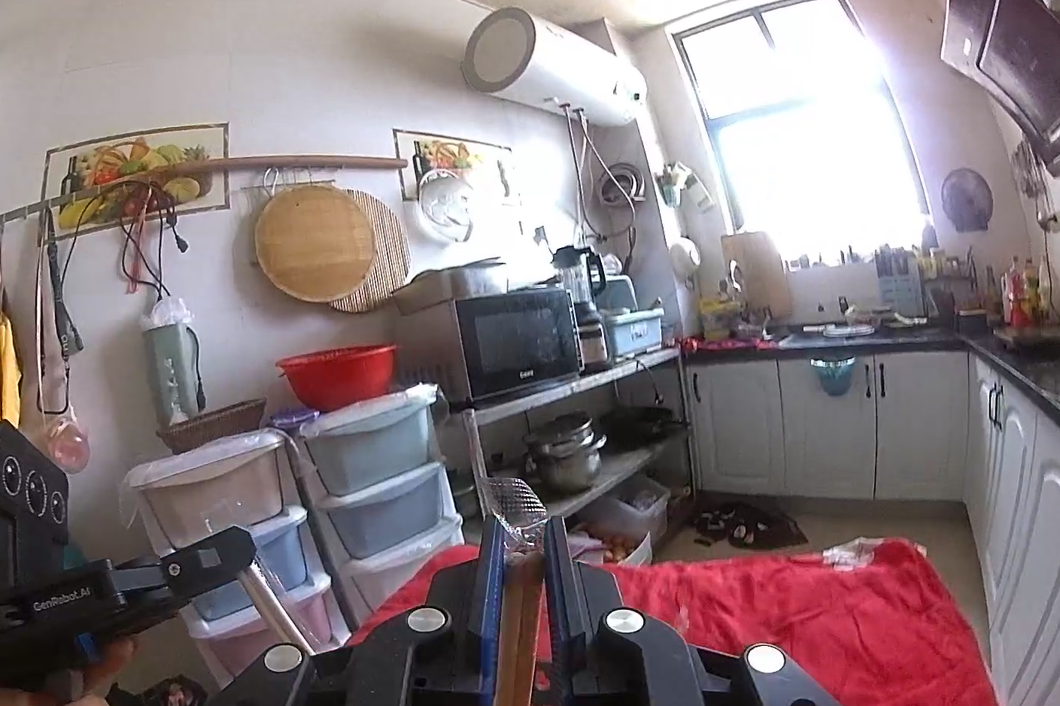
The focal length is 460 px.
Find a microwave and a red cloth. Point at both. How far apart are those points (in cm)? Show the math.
Microwave: pixel (487, 348), depth ≈ 115.6 cm
Red cloth: pixel (880, 633), depth ≈ 34.5 cm
Gap in the image plane ≈ 62.6 cm
Depth gap = 115.6 - 34.5 = 81.1 cm
Straight-line distance = √(gap in the image plane² + depth gap²) = √(62.6² + 81.1²) = 102.4 cm
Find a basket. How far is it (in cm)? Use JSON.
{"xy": [245, 416], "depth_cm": 82.6}
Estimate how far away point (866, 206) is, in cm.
160.6
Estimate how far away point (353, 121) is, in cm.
122.9
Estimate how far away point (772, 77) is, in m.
1.709
